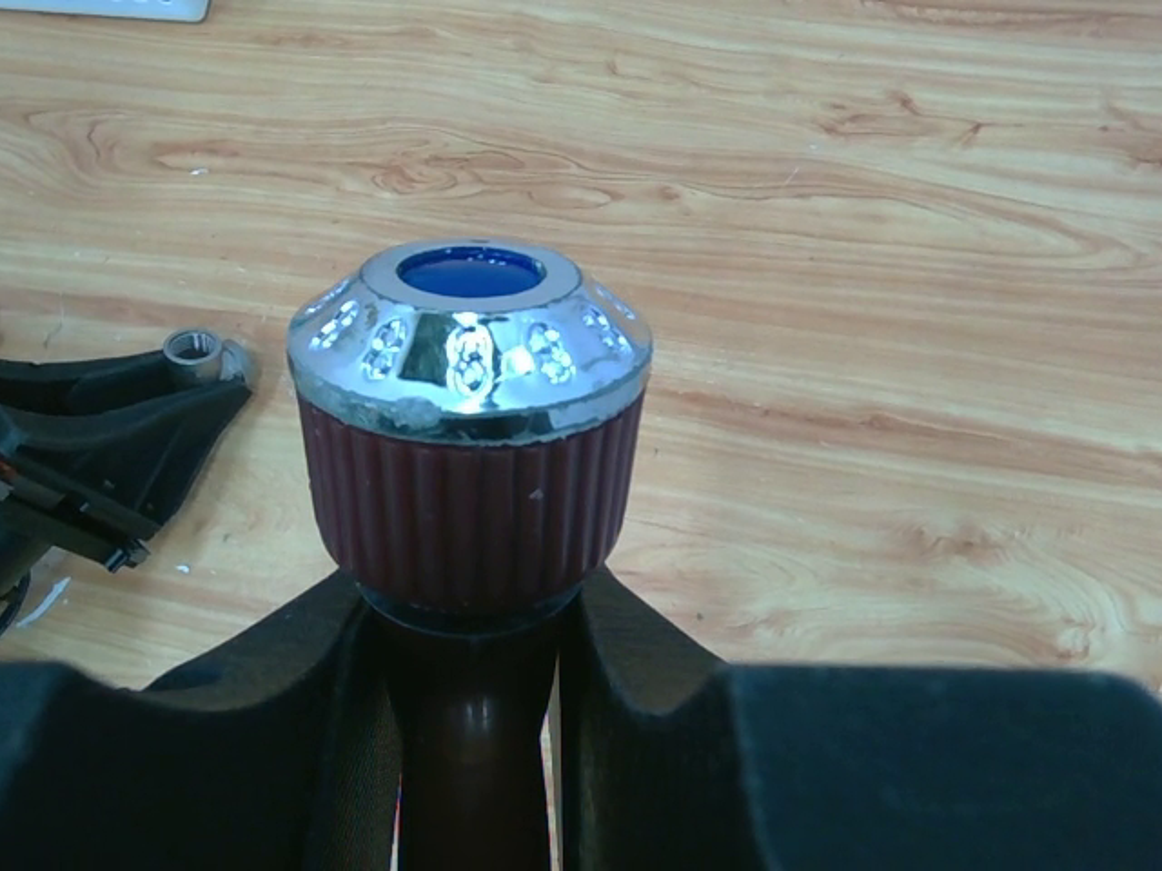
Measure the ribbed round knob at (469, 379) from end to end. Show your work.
True span ≈ 4.2 cm
Opposite edges: (469, 240), (469, 614)
Span in pixels = 614 - 240 = 374 px
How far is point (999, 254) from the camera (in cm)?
40.3
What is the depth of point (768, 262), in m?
0.41
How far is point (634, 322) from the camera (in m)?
0.08
